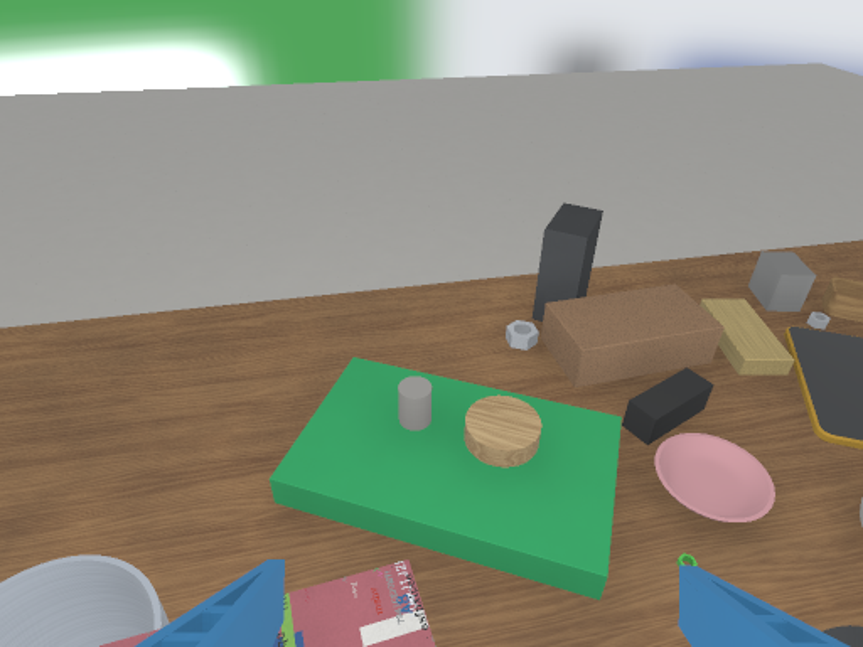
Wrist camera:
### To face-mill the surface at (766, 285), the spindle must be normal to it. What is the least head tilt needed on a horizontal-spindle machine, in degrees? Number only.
0

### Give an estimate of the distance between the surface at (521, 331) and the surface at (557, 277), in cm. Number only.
5.9

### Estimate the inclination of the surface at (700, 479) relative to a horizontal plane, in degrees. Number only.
0

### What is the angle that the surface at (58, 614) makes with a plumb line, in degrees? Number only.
3

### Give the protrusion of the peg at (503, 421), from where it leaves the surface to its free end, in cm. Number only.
1.7

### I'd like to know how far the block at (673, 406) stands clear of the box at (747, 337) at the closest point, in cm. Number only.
6.1

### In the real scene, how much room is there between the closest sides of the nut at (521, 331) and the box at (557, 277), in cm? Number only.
2.4

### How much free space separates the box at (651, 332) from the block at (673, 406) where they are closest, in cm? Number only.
2.5

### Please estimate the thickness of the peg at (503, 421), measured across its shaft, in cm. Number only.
5.2

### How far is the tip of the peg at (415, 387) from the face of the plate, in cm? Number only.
3.1

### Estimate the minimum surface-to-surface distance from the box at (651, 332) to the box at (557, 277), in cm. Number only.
0.6

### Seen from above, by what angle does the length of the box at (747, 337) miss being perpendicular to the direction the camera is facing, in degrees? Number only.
89

